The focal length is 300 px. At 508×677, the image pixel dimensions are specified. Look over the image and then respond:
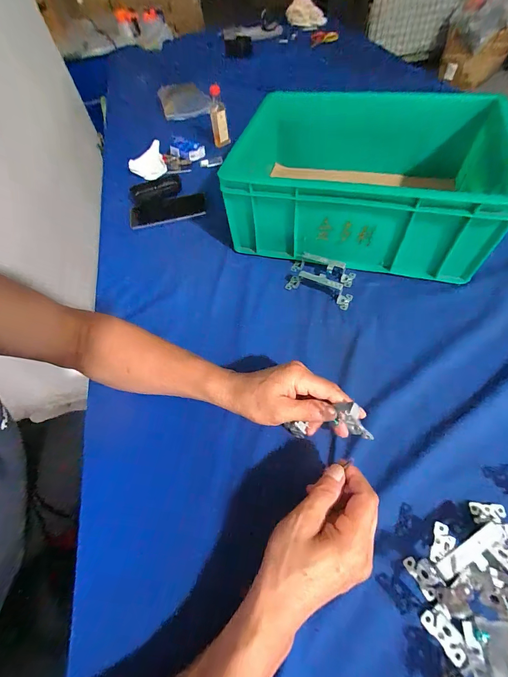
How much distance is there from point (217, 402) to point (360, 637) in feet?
0.81

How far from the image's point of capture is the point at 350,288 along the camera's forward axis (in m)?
0.48

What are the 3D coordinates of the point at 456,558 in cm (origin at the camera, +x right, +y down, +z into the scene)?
(17.9, 19.4, 26.2)

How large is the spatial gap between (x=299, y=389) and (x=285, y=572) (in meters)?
0.15

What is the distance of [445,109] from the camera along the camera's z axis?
0.50 meters

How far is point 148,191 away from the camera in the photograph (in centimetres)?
64.0

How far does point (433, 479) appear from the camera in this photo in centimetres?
32.6

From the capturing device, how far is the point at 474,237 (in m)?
0.40

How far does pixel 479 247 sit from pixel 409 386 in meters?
0.22

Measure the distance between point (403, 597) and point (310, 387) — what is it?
208 mm

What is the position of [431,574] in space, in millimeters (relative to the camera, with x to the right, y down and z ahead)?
(166, 222, 279)

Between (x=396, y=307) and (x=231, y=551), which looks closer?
(x=231, y=551)

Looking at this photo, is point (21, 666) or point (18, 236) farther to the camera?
point (18, 236)

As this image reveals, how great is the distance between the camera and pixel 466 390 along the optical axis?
0.37 m

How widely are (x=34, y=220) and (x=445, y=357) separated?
3.693ft

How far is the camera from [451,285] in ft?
1.51

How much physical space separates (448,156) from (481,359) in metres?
0.41

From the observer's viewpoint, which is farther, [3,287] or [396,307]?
[396,307]

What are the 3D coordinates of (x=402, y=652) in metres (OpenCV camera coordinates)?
(0.127, 0.269, 0.254)

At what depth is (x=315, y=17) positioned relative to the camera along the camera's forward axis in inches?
43.01

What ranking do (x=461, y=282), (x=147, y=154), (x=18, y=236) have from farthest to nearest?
(x=18, y=236), (x=147, y=154), (x=461, y=282)

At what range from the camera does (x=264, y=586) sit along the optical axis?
23.5cm

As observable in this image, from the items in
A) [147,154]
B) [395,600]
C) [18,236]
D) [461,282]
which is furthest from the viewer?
[18,236]
